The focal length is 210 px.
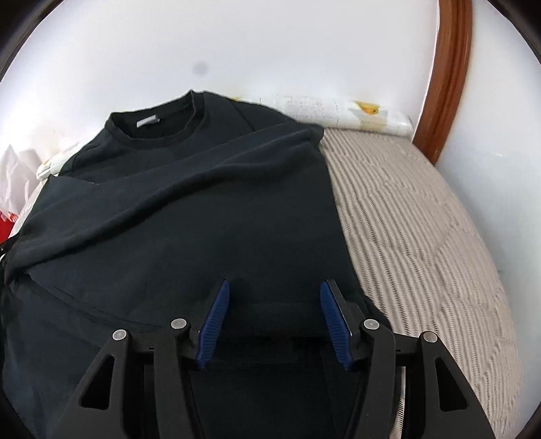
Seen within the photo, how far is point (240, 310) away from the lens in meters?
0.119

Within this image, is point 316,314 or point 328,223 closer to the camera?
point 316,314

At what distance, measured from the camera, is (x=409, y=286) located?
0.143m

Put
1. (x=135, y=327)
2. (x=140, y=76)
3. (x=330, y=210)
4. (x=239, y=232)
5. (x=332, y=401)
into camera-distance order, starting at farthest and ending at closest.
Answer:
(x=140, y=76), (x=330, y=210), (x=239, y=232), (x=135, y=327), (x=332, y=401)

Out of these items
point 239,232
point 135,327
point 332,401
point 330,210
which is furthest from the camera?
point 330,210

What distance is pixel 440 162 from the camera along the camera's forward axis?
1.160ft

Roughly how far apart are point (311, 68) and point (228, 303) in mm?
364

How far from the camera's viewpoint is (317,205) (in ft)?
0.603

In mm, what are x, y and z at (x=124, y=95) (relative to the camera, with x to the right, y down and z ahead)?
(-275, -238, 272)

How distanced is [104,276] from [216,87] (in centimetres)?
32.3

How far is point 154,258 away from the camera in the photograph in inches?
5.56

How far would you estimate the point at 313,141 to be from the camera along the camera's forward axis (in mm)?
245

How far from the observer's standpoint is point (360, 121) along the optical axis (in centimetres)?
30.4

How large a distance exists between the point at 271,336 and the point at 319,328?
0.029 metres

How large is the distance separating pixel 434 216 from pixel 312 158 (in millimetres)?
164

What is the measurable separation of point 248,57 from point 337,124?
0.186m

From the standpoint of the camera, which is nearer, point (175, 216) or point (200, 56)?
point (175, 216)

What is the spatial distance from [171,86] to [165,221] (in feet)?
0.904

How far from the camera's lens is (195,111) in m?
0.265

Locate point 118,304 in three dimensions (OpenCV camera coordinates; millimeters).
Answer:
(-113, 61, 117)

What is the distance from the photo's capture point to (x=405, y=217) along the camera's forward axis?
19.6 cm

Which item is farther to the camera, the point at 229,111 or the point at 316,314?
the point at 229,111

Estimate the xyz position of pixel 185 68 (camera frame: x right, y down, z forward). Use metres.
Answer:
(-0.144, -0.257, 0.267)
